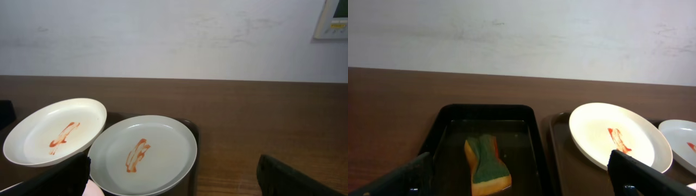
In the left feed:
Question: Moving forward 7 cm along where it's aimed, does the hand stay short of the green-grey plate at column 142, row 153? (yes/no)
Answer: Yes

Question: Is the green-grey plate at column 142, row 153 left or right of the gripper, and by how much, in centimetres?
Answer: 5.5 cm left

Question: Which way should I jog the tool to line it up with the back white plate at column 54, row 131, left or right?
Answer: Left

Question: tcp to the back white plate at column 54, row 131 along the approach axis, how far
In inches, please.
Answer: 9.3 in

